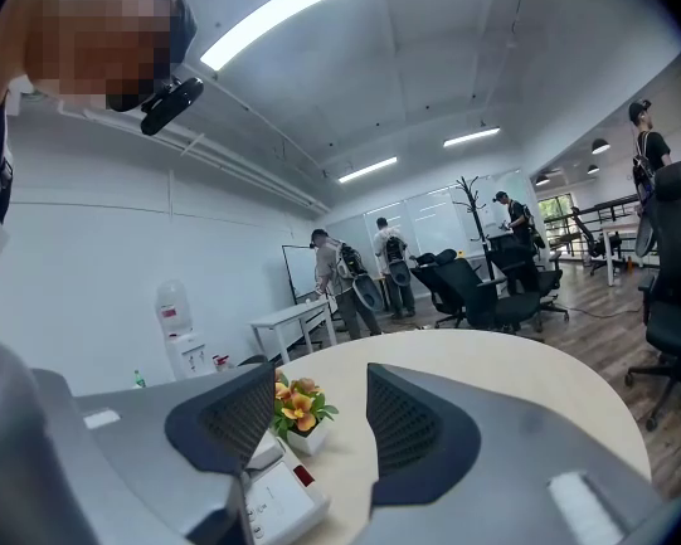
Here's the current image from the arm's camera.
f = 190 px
more remote of the surface at <195, 320> and the surface at <369, 155>: the surface at <369, 155>
the surface at <293, 154> compared to the surface at <463, 283>, nearer: the surface at <463, 283>
the surface at <288, 312> range from camera: 2.18 m
lens-to-surface at <234, 189> distance: 2.54 m
the surface at <188, 212> depth from viewpoint: 1.77 m
